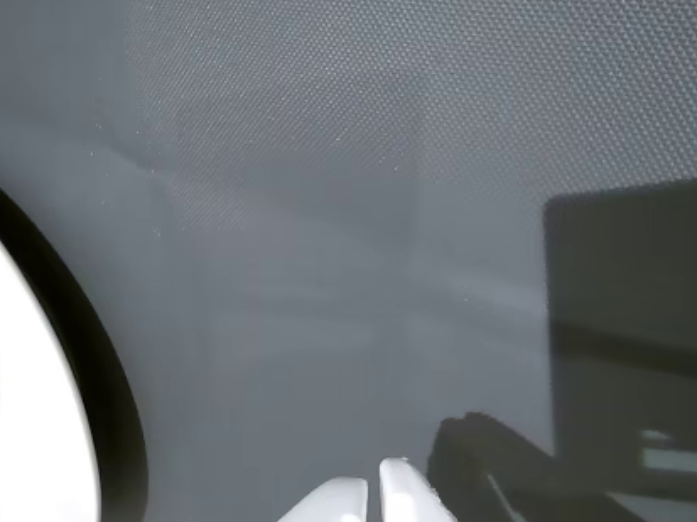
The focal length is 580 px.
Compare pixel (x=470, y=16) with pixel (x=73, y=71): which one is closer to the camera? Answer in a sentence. Pixel (x=470, y=16) is closest.
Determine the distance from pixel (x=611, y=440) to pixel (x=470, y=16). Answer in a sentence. That's roughly 7.7 cm.
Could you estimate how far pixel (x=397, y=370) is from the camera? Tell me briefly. Around 12.9 cm.
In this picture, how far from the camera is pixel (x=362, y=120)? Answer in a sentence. The depth is 11.5 cm.
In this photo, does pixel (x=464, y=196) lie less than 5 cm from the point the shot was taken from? no
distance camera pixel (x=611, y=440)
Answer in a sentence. That's 10.7 cm.
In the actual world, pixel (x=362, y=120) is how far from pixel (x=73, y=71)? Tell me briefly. Approximately 9.4 cm.
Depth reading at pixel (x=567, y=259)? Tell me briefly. Approximately 10.2 cm.
